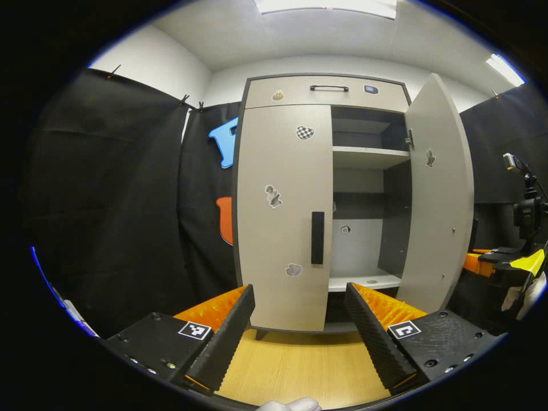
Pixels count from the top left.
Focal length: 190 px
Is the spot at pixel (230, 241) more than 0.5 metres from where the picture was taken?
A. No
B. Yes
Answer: B.
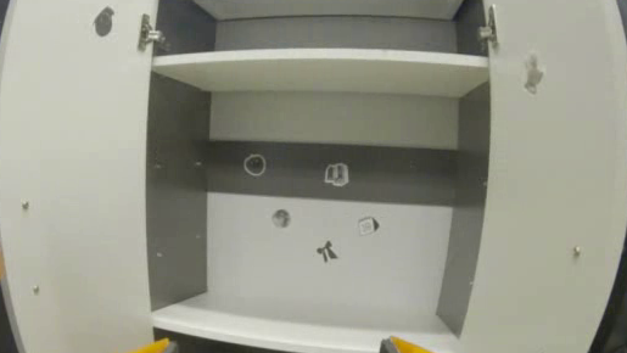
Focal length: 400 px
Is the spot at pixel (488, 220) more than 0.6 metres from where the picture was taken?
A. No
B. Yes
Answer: A.
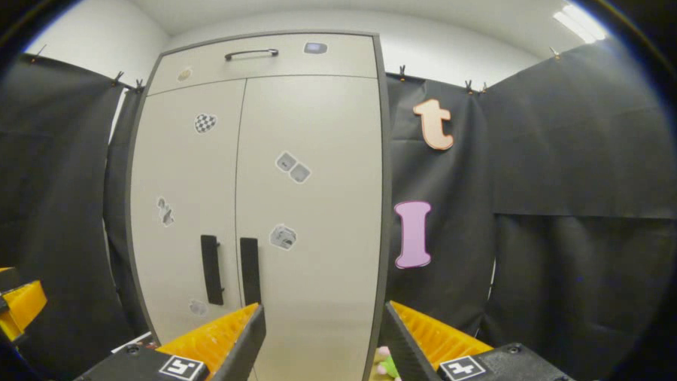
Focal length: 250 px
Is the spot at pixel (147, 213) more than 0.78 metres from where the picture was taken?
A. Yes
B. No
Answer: B.
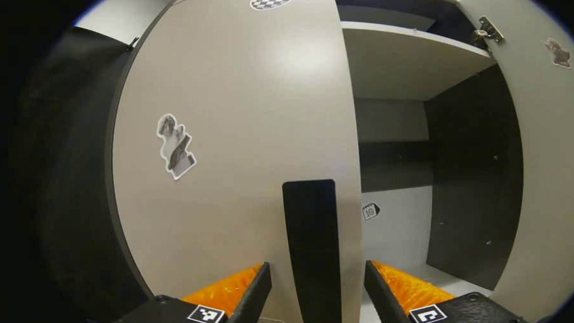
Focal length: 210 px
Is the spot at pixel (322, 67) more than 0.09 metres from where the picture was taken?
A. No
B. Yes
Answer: B.
